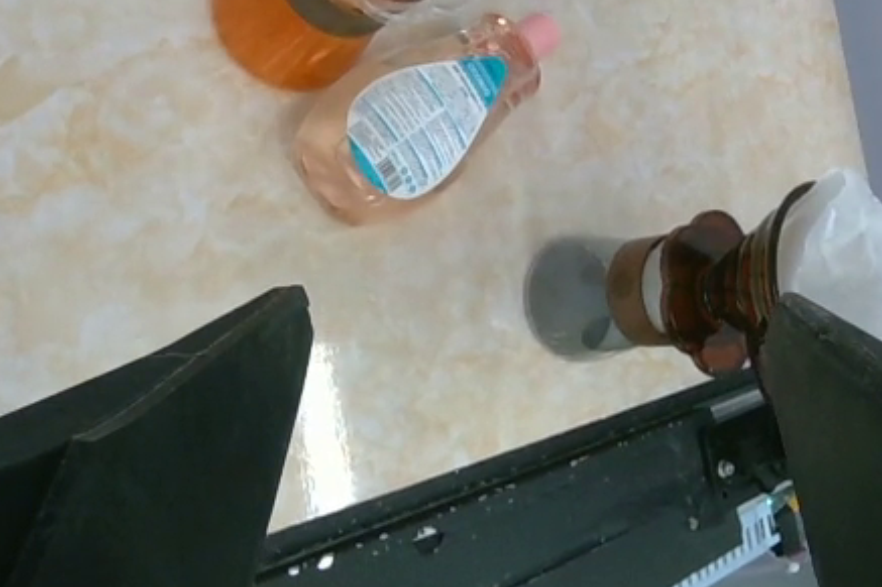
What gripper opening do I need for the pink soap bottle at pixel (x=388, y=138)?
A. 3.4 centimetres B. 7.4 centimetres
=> B. 7.4 centimetres
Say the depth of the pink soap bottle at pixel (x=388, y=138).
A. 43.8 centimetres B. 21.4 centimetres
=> A. 43.8 centimetres
